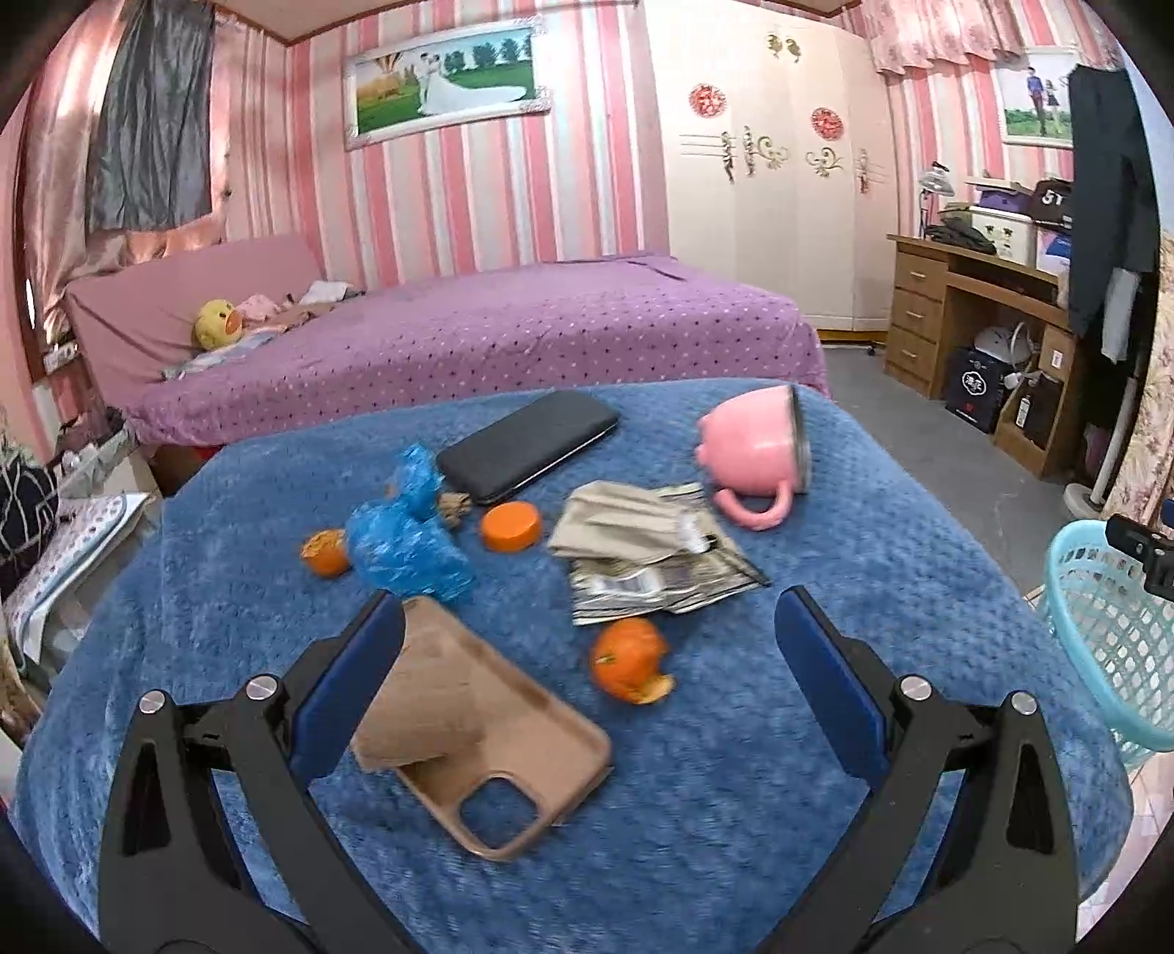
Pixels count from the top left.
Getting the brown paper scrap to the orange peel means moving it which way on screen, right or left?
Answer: right
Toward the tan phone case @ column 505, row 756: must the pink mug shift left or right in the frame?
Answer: left
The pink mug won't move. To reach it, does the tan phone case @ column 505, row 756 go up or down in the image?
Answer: up
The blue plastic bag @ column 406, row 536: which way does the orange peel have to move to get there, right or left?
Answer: left
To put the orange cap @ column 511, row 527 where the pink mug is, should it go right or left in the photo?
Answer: right
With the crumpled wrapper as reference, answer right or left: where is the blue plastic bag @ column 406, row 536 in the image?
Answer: left
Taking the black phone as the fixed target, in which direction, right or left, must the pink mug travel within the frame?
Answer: left
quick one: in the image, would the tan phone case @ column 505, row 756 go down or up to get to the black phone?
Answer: up
